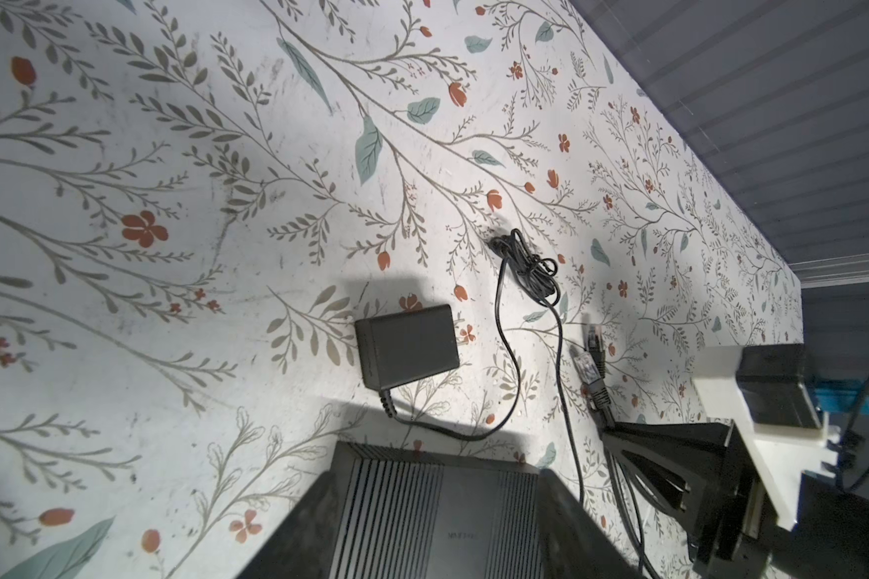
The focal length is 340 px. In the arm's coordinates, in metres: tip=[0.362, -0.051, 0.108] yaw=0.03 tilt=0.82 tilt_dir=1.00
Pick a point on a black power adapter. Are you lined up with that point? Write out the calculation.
Black power adapter: at (405, 345)
Going straight down, the gripper lands at: (338, 433)
Gap right in the image ~ 0.025 m
Gap up in the image ~ 0.041 m
Image right, in the arm's axes = (cos(yaw), sin(yaw)) = (cos(0.03), sin(0.03)) = (1.000, 0.030)
Image up, in the arm's axes = (-sin(yaw), cos(yaw)) = (-0.030, 1.000)
Move = gap right * image right + gap up * image up = 0.025 * (1.000, 0.030) + 0.041 * (-0.030, 1.000) = (0.024, 0.042) m
New position = tip + move = (0.362, -0.051) + (0.024, 0.042) = (0.386, -0.009) m
Length of the move = sqrt(0.024**2 + 0.042**2) = 0.048 m
Lined up (within 0.02 m)? 0.048 >= 0.02, so no
